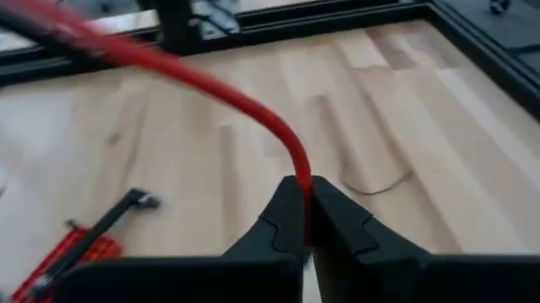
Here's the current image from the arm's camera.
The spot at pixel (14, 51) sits 0.479 meters from the camera.
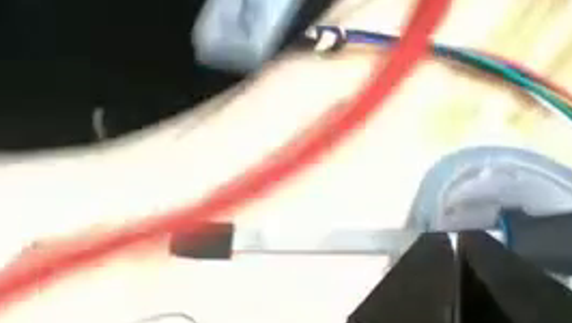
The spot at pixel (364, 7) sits 0.551 meters from the camera.
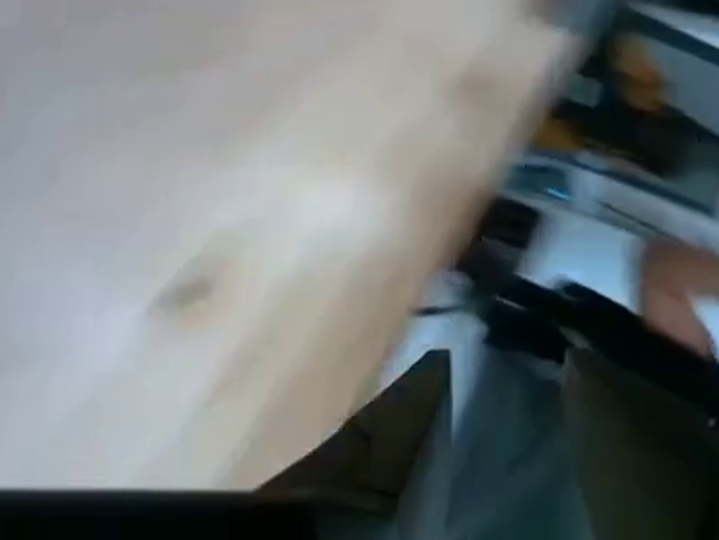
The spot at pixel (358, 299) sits 0.251 meters from the camera.
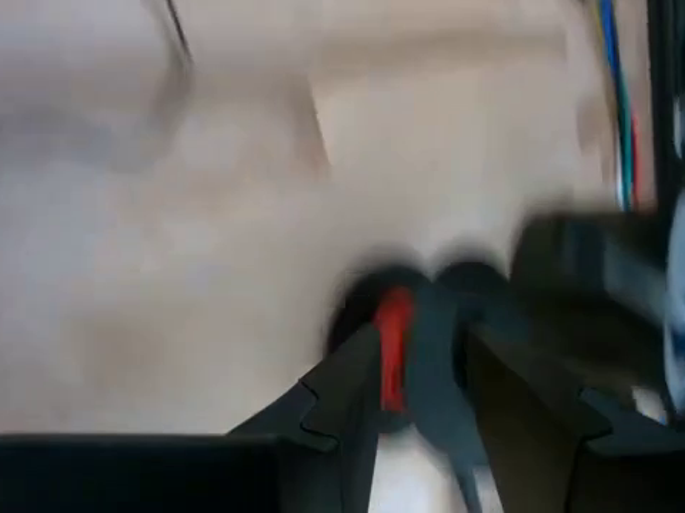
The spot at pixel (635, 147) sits 0.458 meters from the camera.
